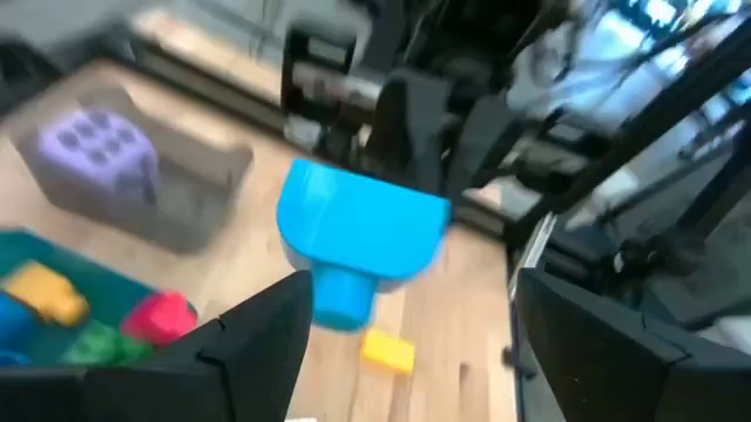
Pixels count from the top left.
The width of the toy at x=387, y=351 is 3 centimetres.
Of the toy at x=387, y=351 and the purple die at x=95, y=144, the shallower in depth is the purple die.
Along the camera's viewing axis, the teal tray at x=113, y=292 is 35 centimetres out.
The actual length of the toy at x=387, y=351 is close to 7 centimetres.
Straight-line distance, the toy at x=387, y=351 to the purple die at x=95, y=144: 38 centimetres.
